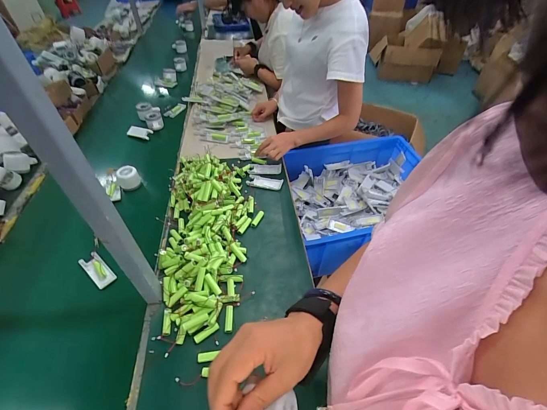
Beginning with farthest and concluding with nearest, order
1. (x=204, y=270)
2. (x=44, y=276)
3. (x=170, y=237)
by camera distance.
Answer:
(x=44, y=276), (x=170, y=237), (x=204, y=270)

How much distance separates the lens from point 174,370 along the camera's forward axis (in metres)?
0.49

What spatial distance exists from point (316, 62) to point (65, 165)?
2.215ft

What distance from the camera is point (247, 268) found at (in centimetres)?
62.8

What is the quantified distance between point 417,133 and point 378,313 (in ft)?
5.84

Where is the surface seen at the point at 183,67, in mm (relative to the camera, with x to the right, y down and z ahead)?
(-492, -751, 1531)

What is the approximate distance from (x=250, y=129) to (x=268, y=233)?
1.548 ft

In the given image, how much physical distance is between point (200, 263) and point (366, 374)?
0.42m

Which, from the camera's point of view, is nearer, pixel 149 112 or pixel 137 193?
pixel 137 193

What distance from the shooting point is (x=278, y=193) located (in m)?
0.79

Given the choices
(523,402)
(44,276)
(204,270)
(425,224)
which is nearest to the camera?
(523,402)

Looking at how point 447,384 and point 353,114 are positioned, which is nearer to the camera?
point 447,384

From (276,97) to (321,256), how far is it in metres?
0.60

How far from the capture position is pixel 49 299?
0.76m

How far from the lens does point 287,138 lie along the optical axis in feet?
2.75

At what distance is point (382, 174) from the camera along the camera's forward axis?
1.07 meters

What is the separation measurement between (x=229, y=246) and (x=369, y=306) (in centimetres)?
43.8

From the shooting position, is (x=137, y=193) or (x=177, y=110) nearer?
(x=137, y=193)

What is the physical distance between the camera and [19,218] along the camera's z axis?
0.77m

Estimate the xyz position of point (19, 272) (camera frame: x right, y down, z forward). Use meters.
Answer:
(-0.682, 0.182, 0.753)

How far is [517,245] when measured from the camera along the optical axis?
7.38 inches

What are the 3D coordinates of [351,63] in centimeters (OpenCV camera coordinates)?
(19.8, -35.7, 70.8)

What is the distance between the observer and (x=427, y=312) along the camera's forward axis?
217 millimetres
